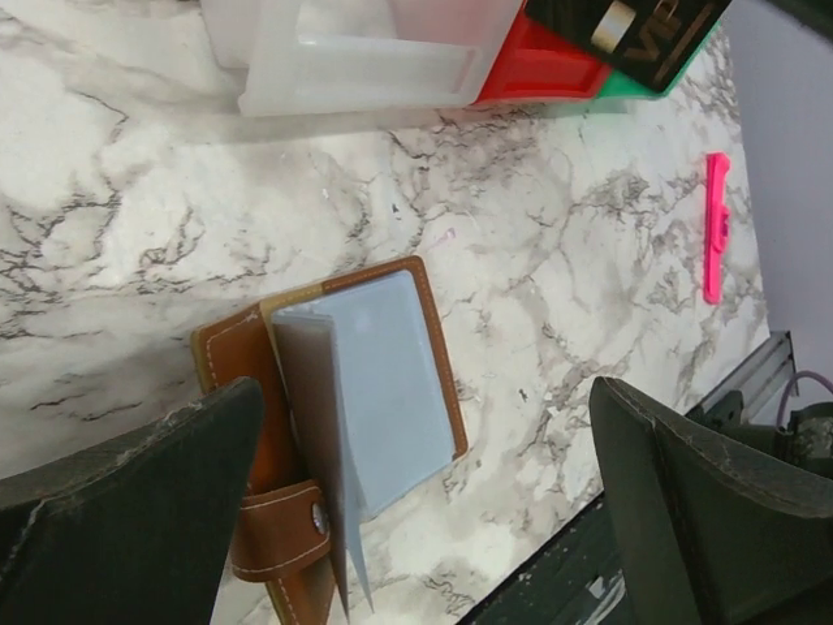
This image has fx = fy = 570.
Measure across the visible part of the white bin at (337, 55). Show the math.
True size ≈ 11.8 cm
Edges: (216, 57), (493, 57)
Apparent size = 493 - 216 = 277 px
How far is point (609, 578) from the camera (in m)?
0.40
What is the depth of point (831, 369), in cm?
71.2
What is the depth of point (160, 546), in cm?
9.6
